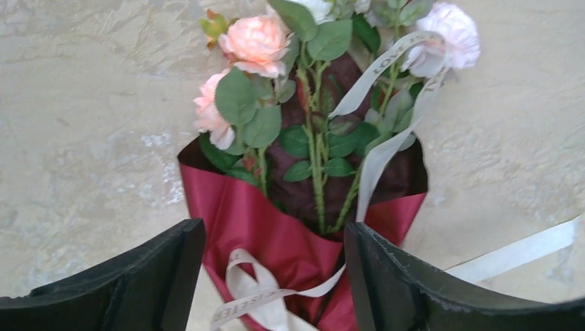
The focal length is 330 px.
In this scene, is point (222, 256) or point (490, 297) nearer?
point (490, 297)

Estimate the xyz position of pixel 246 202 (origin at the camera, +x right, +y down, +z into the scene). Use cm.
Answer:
(-4.0, 3.2, 28.4)

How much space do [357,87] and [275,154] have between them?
4.04 inches

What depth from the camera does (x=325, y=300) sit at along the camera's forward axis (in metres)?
0.275

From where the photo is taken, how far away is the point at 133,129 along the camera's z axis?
33.1 cm

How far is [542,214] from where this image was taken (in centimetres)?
33.9

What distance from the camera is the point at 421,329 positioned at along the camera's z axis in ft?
0.211

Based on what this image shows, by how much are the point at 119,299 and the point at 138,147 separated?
0.289 metres

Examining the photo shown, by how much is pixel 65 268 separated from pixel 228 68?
268 mm

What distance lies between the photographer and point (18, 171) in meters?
0.331

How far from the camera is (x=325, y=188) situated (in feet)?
1.085

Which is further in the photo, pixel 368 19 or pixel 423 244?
pixel 423 244

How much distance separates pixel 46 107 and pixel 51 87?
22mm

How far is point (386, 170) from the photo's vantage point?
1.049 feet

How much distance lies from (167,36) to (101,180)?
6.32 inches

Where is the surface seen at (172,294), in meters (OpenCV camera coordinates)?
(-0.039, 0.042, 0.105)

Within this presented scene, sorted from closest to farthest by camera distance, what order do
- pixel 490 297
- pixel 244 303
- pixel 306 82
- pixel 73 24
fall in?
1. pixel 490 297
2. pixel 244 303
3. pixel 306 82
4. pixel 73 24

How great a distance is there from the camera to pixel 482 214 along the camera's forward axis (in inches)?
13.31

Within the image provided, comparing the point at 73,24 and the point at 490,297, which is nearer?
the point at 490,297

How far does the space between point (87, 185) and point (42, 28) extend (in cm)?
16.2

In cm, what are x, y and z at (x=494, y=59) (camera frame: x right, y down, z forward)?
(20.3, -10.7, 33.2)

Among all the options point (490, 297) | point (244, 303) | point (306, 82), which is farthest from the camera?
point (306, 82)

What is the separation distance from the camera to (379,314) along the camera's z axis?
0.302ft
